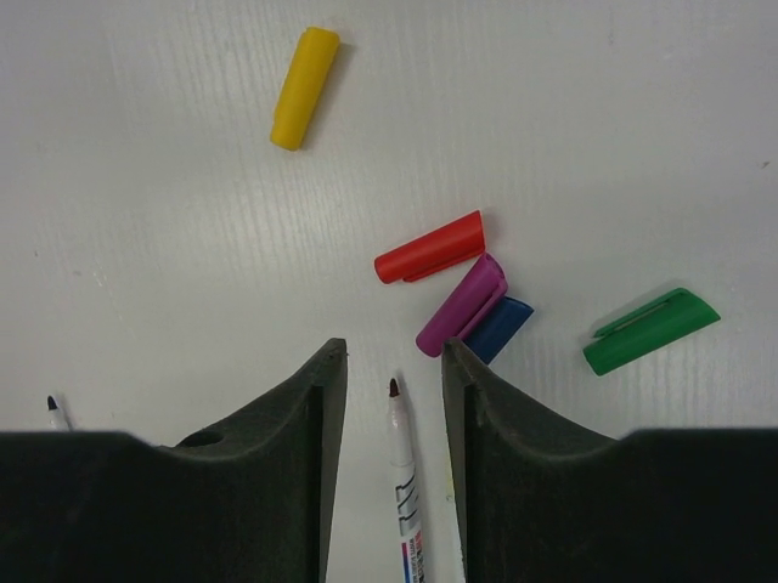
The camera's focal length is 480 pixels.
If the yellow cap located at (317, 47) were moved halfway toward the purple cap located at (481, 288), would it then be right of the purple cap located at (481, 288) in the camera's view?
No
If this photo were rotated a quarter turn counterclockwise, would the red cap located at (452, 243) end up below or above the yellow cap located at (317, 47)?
Above
